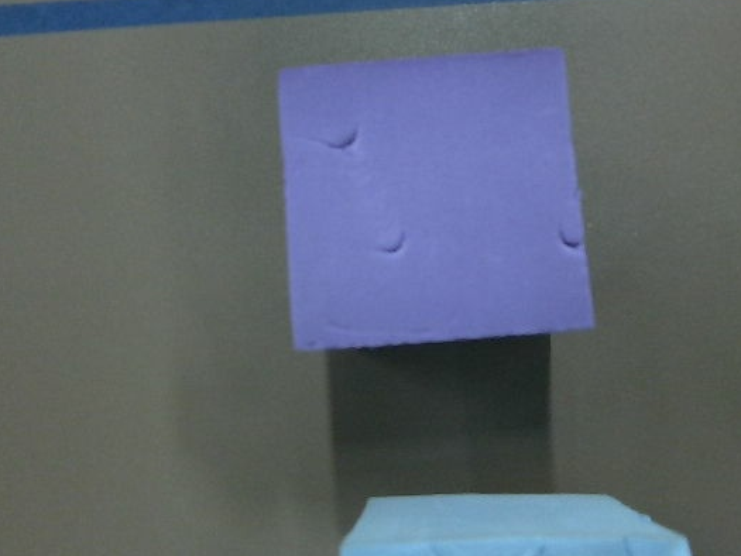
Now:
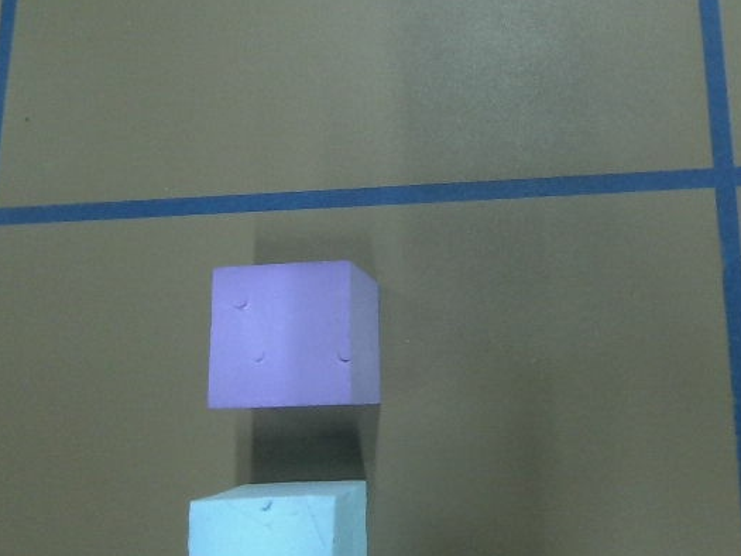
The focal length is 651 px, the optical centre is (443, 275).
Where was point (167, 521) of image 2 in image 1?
[186, 552]
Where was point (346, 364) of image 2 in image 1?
[577, 252]
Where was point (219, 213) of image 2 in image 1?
[237, 20]
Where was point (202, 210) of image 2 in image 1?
[206, 15]
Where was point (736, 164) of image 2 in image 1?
out of view
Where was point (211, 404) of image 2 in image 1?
[299, 341]
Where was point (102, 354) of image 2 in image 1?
[41, 271]
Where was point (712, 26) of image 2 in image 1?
out of view
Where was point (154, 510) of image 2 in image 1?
[161, 534]
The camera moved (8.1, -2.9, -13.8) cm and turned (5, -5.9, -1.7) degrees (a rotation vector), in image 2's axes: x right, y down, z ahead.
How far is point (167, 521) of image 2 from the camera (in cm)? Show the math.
Match in image 1: (186, 552)
Lens distortion: small
With the camera's turn undone = (186, 552) rotated by (-5, 5.9, 1.7) degrees = (243, 603)
Parallax in y = 603 - 521 = 82 px
Pixels from centre = 603 - 275 = 328 px
Depth = (focal length * move down - pixels from centre * move ahead) / parallax = (651 * (-2.9) - 328 * (-13.8)) / 82 = (-1887.9 - (-4526.4)) / 82 = 2638.5 / 82 = 32.2 cm
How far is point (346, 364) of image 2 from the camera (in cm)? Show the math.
Match in image 1: (577, 252)
Lens distortion: small
With the camera's turn undone = (577, 252) rotated by (-5, 5.9, 1.7) degrees = (649, 314)
Parallax in x = 649 - 346 = 303 px
Pixels from centre = 649 - 443 = 206 px
Depth = (focal length * move right - pixels from centre * move ahead) / parallax = (651 * 8.1 - 206 * (-13.8)) / 303 = (5273.1 - (-2842.8)) / 303 = 8115.9 / 303 = 26.8 cm
